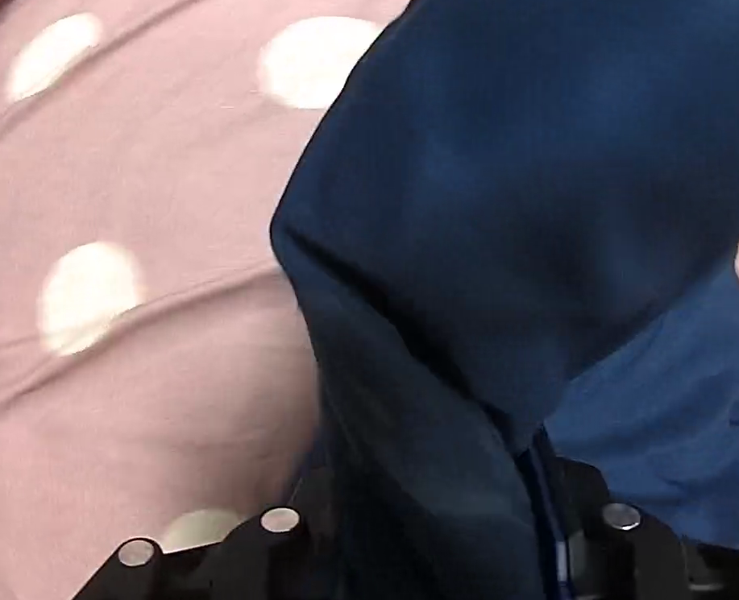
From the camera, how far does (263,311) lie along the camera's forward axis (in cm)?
27.3

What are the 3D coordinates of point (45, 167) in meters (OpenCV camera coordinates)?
(-0.220, -0.086, 0.273)

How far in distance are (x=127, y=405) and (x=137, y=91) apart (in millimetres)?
195

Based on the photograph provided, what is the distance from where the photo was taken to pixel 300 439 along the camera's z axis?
0.268 m

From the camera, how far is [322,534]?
0.260 ft

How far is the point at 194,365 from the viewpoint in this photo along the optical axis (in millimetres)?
269

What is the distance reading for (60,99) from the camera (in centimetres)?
27.7

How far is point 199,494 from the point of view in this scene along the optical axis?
26.3 cm

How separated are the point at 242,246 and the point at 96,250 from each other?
0.317 feet

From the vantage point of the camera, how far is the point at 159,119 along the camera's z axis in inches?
11.03

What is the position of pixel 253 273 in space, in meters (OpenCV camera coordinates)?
(-0.065, -0.015, 0.274)

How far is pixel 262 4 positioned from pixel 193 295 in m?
0.197

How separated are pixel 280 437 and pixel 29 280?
19.2cm

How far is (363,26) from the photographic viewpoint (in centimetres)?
29.2

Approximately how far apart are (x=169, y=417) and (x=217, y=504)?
0.056 meters

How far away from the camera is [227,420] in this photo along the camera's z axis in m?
0.267

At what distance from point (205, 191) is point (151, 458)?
6.23 inches

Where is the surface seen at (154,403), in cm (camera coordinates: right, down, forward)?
(-12.7, 5.8, 26.6)
